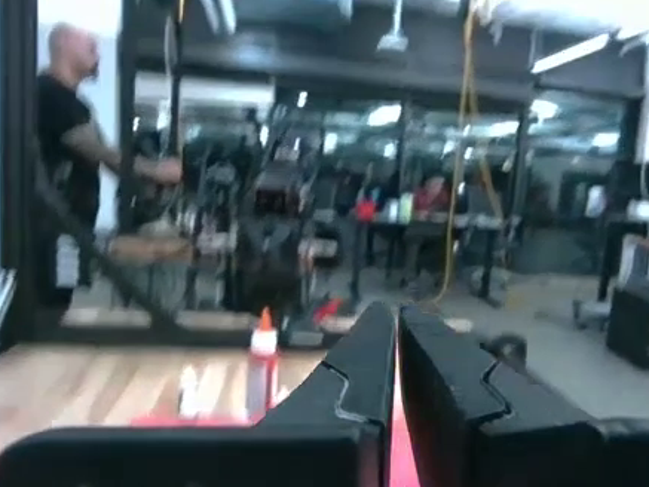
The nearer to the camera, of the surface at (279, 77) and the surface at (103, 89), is the surface at (103, 89).
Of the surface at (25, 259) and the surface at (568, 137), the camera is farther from the surface at (568, 137).
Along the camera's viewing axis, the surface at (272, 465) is four centimetres out.
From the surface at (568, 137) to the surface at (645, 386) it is two hundred forty-five centimetres.
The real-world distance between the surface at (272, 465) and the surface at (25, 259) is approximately seventy-nine centimetres.
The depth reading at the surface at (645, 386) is two hundred sixty-eight centimetres.
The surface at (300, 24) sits four hundred nineteen centimetres from the camera.
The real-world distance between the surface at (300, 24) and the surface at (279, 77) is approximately forty-nine centimetres.
